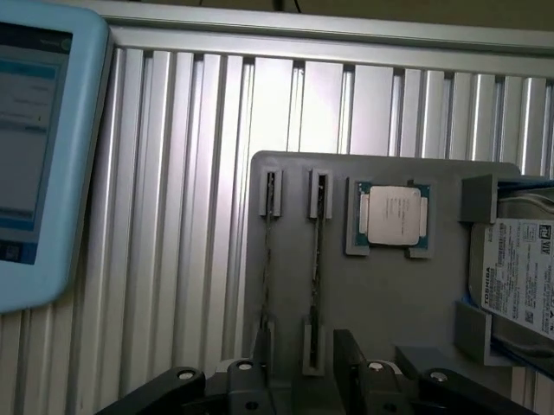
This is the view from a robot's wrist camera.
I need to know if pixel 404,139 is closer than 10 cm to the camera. no
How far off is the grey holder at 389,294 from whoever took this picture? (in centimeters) roughly 25.9 cm
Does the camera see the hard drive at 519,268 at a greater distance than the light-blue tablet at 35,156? no
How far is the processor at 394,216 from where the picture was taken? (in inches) roughly 9.7 in
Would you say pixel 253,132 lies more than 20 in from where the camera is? no
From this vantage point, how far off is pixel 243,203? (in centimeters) roughly 26.9 cm
